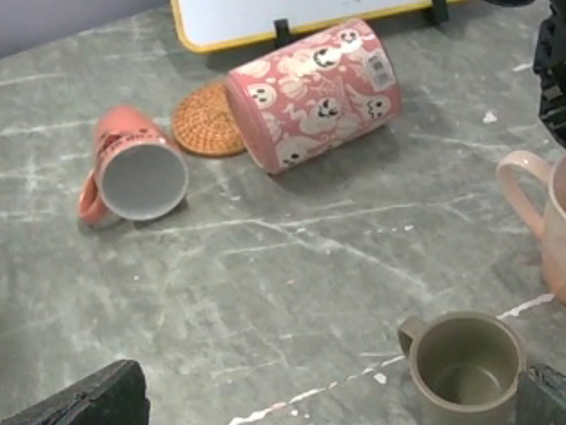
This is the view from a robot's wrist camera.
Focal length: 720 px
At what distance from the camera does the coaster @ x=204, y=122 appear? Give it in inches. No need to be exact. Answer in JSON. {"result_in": 26}
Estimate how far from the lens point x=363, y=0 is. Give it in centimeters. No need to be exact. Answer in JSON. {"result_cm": 68}
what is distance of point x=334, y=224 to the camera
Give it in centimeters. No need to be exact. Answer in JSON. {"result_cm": 55}
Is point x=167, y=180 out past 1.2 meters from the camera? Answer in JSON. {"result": false}
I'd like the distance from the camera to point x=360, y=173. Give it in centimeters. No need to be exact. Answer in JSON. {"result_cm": 58}
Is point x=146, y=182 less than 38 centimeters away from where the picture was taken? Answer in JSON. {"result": false}
